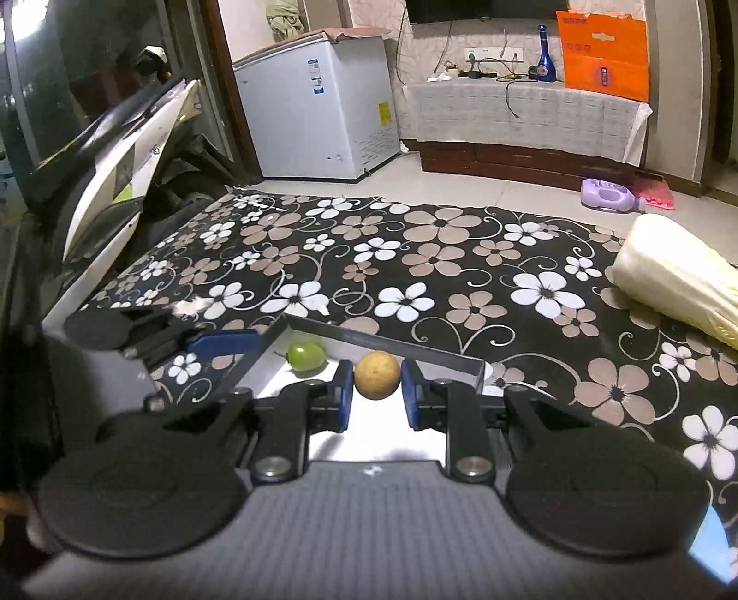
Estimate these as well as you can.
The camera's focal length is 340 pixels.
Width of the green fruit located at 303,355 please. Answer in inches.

1.3

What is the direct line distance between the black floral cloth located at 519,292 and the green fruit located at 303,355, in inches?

8.2

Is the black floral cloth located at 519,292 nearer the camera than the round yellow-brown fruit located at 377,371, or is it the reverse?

round yellow-brown fruit

